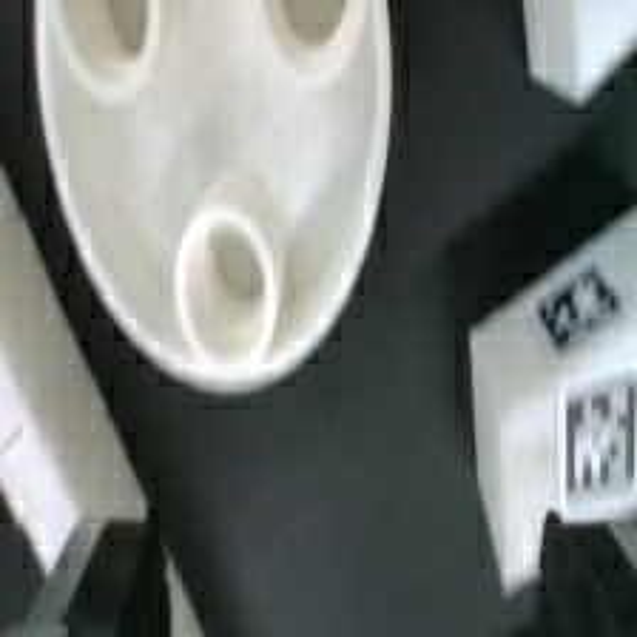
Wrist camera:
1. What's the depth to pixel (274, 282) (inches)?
approximately 5.4 in
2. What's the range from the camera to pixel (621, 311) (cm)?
approximately 13.9 cm
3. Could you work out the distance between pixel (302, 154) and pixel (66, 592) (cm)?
approximately 10.5 cm
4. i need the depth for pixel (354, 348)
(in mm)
approximately 172 mm
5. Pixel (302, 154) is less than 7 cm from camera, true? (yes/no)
no
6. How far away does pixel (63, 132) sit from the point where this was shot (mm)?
approximately 136 mm
